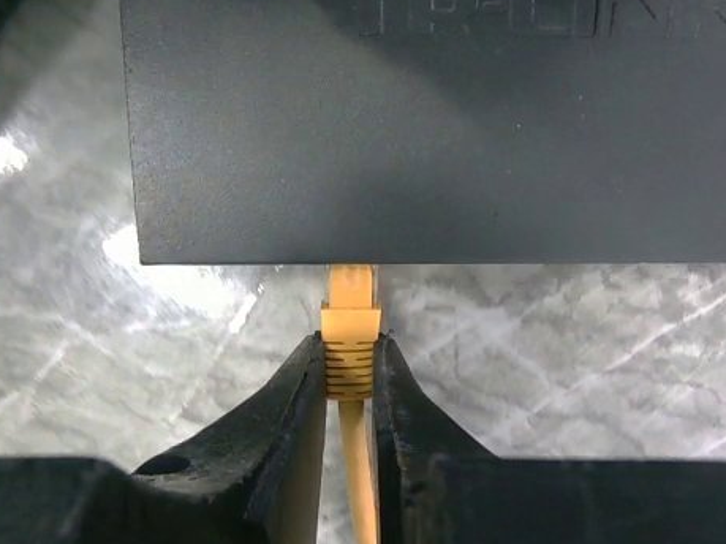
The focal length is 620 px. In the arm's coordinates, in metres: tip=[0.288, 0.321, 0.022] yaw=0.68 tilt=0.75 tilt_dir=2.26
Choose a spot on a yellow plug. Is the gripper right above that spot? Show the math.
Yellow plug: pixel (350, 313)
Going straight down, the gripper lands at: (348, 352)
Error right in the image: about 0.001 m
Error up in the image: about 0.011 m
Image right, in the arm's axes = (cos(yaw), sin(yaw)) = (cos(0.68), sin(0.68)) = (0.778, 0.629)
Image up, in the arm's axes = (-sin(yaw), cos(yaw)) = (-0.629, 0.778)
Move = error right * image right + error up * image up = 0.001 * (0.778, 0.629) + 0.011 * (-0.629, 0.778) = (-0.006, 0.009) m
Goal = tip + move = (0.288, 0.321) + (-0.006, 0.009) = (0.282, 0.330) m
Distance to move = sqrt((-0.006)^2 + 0.009^2) = 0.011 m
Lined up (within 0.02 m)? 0.011 < 0.02, so yes
